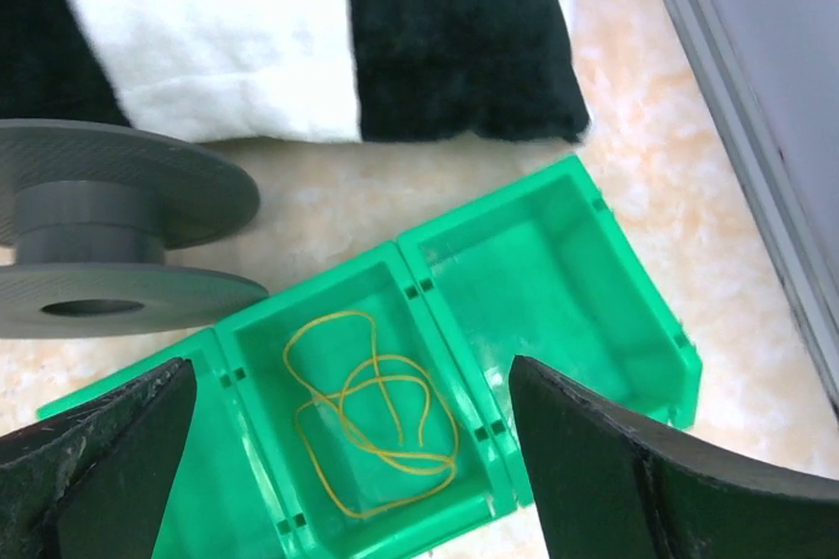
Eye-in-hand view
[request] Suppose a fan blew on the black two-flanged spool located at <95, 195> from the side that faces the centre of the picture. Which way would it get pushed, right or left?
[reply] left
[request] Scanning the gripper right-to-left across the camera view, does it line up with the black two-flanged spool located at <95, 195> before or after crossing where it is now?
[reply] after
